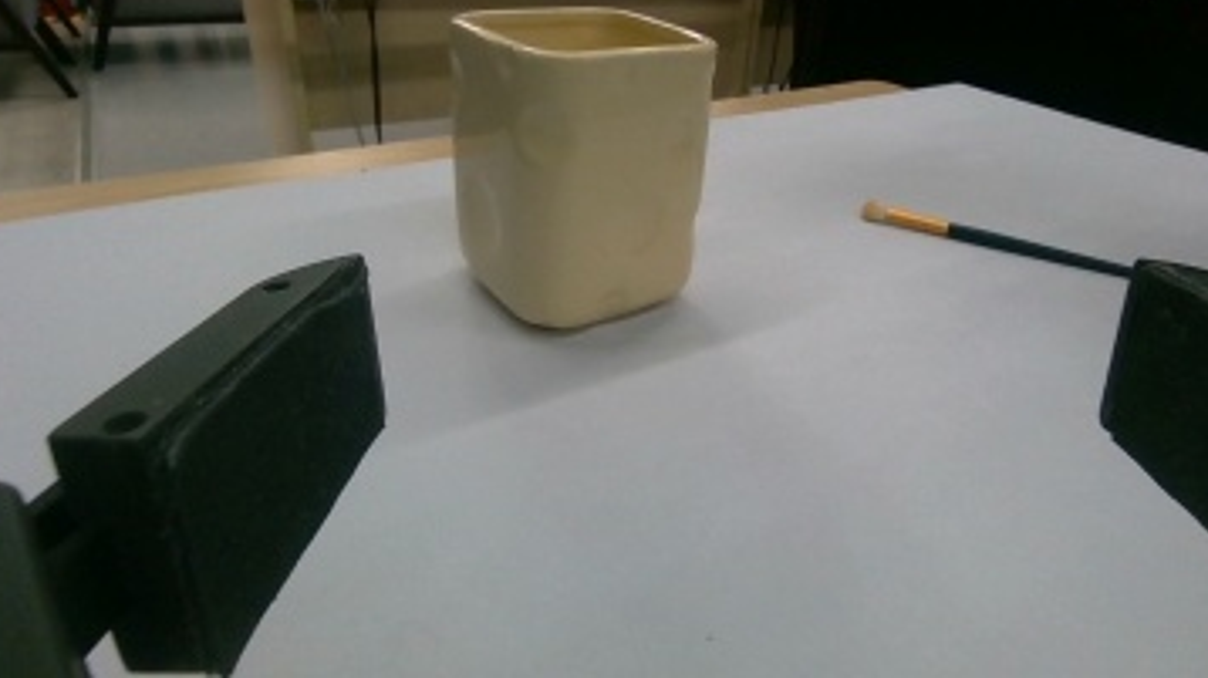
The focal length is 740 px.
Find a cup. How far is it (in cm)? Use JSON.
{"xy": [582, 79], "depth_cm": 24.1}
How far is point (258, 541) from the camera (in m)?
0.07
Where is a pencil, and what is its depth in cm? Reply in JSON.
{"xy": [889, 214], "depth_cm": 41.7}
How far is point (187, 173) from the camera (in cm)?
46.0
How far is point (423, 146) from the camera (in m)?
0.53
